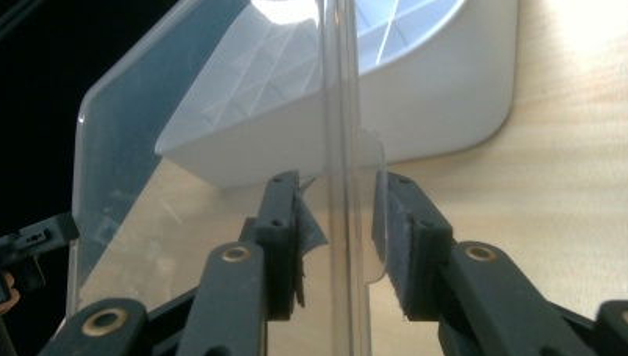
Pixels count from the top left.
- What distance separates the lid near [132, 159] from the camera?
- It's about 0.262 m away.
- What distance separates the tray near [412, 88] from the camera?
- It's about 0.164 m away.
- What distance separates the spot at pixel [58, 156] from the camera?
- It's about 1.164 m away.
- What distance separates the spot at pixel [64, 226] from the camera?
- It's about 0.294 m away.
